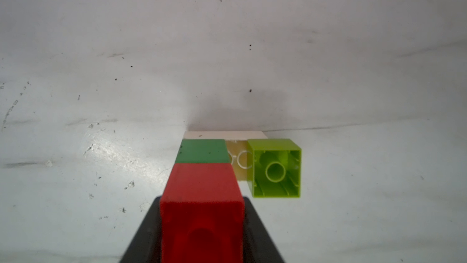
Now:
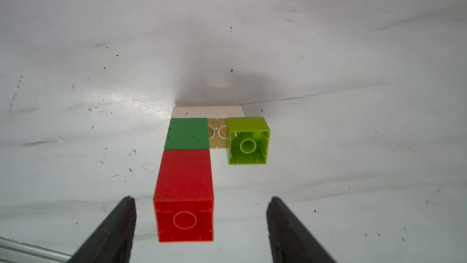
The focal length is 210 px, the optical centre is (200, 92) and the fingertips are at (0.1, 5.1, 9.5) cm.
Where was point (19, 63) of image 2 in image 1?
[28, 68]
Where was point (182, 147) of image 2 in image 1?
[196, 160]
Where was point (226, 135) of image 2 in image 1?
[247, 162]
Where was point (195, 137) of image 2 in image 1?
[212, 153]
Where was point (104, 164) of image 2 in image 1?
[93, 199]
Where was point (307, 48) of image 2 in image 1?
[330, 72]
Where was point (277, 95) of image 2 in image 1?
[302, 123]
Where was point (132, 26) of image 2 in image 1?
[150, 38]
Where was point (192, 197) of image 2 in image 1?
[214, 198]
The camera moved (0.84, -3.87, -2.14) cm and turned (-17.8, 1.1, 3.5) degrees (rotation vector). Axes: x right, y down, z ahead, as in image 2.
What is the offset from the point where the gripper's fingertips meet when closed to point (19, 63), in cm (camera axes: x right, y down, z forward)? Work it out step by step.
Same point in image 1: (28, 68)
Lens distortion: small
Without the rotation = (28, 68) rotated by (17.8, -1.1, -3.5) degrees = (3, 8)
Disparity in y = 8 - 63 = -55 px
Pixels from centre = 8 - 92 = -84 px
Depth = (focal length * move down - pixels from centre * move ahead) / disparity = (210 * (-3.87) - (-84) * (-2.14)) / (-55) = (-812.7 - 179.76) / (-55) = -992.46 / (-55) = 18.0 cm
Right of the camera: about -15.6 cm
Down from the camera: about -2.3 cm
From the fingertips = (right, down, depth) - fingertips = (-15.6, -2.3, 18.0) - (0.1, 5.1, 9.5) = (-15.7, -7.4, 8.5) cm
Between the fingers? no
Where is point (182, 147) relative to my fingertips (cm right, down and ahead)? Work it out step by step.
Same point in image 1: (196, 160)
Lens distortion: small
Without the rotation = (196, 160) rotated by (17.8, -1.1, -3.5) degrees = (194, 93)
Disparity in y = 93 - 147 = -54 px
Pixels from centre = 93 - 92 = 1 px
Depth = (focal length * move down - pixels from centre * move ahead) / disparity = (210 * (-3.87) - 1 * (-2.14)) / (-54) = (-812.7 - (-2.14)) / (-54) = -810.56 / (-54) = 15.0 cm
Right of the camera: about -1.3 cm
Down from the camera: about 3.7 cm
From the fingertips = (right, down, depth) - fingertips = (-1.3, 3.7, 15.0) - (0.1, 5.1, 9.5) = (-1.4, -1.4, 5.5) cm
Between the fingers? no
